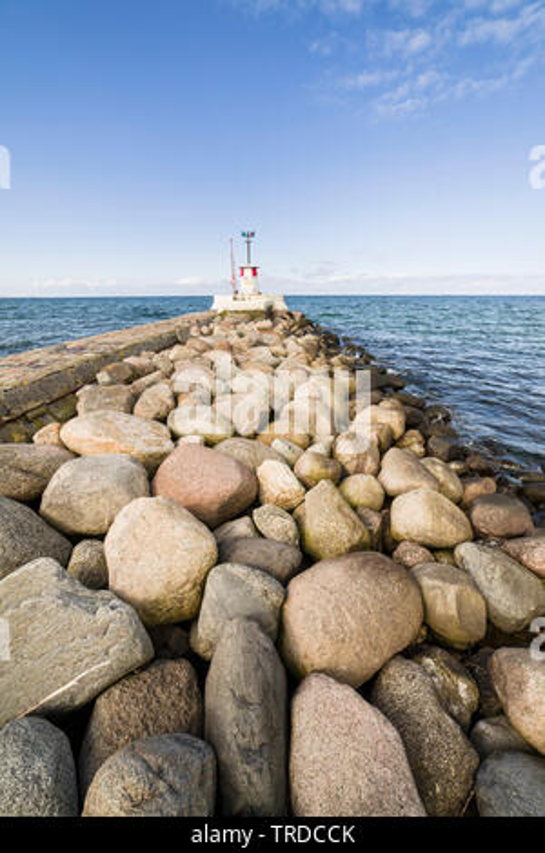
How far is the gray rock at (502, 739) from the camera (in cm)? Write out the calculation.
Edge pixels: (473, 745), (529, 746)
Real size ≈ 28.3 cm
Size in the image = sqrt((529 - 473)^2 + (746 - 745)^2) = 56 px
Focal length ≈ 360 px
Depth = focal length * real size / size in the image = 360 * 28.3 / 56 = 181.9 cm
